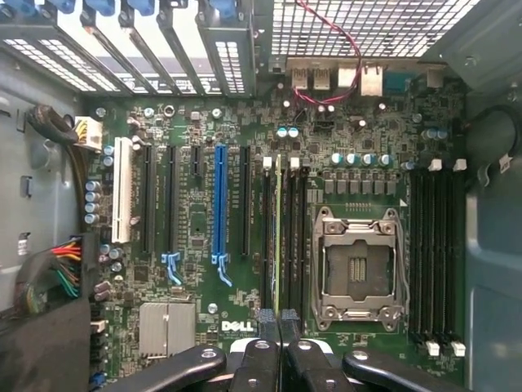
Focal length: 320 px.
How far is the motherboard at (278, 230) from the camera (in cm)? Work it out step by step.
Actual span ~ 30.5 cm
Endpoints: (96, 230), (457, 231)
Span in the image = sqrt((457 - 96)**2 + (231 - 230)**2) = 361 px
Distance = focal length * actual span / span in the image = 320 * 30.5 / 361 = 27.0 cm
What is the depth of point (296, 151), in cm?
27.2
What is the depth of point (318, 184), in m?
0.27
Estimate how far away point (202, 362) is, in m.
0.08
